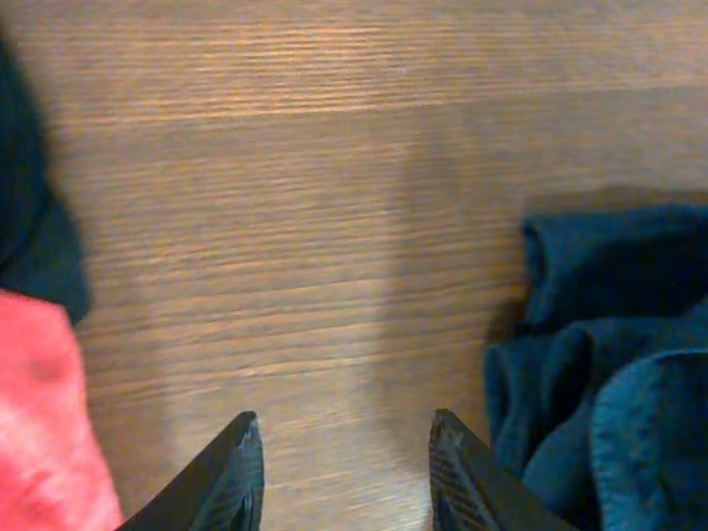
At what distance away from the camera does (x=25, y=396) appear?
14.2 cm

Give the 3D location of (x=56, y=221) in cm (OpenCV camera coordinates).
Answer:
(-10.3, -1.5, 16.4)

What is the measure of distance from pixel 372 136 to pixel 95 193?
4.29 inches

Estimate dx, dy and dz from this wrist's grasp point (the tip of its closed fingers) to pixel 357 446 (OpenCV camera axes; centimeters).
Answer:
(0.4, 4.2, 10.6)

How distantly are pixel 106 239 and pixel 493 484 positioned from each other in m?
0.164

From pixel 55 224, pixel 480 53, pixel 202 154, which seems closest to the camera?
pixel 55 224

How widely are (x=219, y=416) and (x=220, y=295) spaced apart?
0.048 metres

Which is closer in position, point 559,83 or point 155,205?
point 155,205

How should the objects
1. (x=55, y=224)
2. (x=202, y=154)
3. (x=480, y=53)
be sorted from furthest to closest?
(x=480, y=53), (x=202, y=154), (x=55, y=224)

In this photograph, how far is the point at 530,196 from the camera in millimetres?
213

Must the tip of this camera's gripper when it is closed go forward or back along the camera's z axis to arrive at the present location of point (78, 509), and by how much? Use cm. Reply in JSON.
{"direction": "forward", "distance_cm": 5.4}

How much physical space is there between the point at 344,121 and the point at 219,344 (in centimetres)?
10.2

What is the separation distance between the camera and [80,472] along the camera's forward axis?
0.151 m

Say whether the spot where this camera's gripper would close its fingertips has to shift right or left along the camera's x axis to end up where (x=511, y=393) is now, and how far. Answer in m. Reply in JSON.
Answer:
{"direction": "right", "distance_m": 0.066}

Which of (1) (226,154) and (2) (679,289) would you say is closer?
(1) (226,154)

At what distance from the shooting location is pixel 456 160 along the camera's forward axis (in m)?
0.205

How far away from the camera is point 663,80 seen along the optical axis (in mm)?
225

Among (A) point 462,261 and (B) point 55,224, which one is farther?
(A) point 462,261

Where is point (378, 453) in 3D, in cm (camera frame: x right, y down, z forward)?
(1.0, 8.0, 20.4)

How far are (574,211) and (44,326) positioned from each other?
8.54 inches

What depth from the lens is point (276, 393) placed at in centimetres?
19.3

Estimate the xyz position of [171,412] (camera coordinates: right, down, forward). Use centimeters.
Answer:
(-7.1, 5.7, 18.5)

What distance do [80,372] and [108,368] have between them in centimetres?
1.9

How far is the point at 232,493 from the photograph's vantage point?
7.2cm

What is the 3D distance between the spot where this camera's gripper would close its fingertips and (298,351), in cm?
10.1

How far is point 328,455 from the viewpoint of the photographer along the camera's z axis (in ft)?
0.653

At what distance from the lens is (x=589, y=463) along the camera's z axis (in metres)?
0.172
